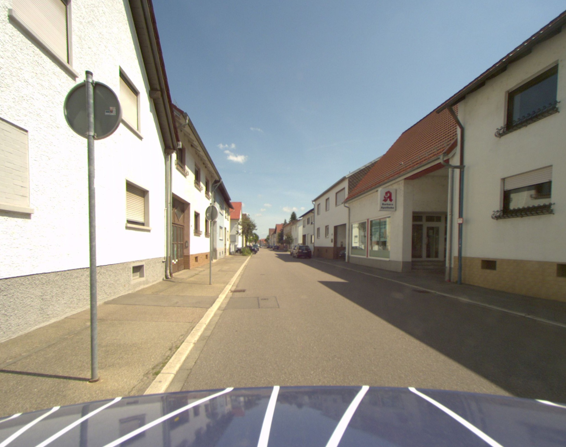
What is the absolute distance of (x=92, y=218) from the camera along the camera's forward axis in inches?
229

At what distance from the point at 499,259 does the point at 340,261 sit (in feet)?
52.9

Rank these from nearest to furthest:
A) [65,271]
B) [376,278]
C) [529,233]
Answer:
[65,271], [529,233], [376,278]

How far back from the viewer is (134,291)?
7.47m

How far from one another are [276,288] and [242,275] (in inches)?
184

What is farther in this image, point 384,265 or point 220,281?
point 384,265

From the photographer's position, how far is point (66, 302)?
485 cm

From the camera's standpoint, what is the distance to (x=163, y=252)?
33.2ft

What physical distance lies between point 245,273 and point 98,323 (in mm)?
10348

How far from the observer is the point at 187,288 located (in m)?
9.28

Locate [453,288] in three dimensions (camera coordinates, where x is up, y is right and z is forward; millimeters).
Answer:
(-2469, 6325, 9774)

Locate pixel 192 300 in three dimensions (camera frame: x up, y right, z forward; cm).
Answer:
(-227, -270, 751)

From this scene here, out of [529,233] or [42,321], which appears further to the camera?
[529,233]

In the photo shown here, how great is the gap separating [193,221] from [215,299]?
840cm

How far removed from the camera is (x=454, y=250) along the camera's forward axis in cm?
1057

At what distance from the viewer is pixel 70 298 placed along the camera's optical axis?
16.3 feet

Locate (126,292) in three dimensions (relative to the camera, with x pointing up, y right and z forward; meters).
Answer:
(-1.94, -4.35, 7.03)

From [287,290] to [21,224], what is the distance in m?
7.35

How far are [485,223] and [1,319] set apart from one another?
40.9 ft

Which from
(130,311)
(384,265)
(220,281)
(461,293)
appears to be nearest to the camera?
(130,311)

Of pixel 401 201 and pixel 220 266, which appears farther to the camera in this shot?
pixel 220 266

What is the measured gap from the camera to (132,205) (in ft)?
26.6

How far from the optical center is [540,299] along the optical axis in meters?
7.29
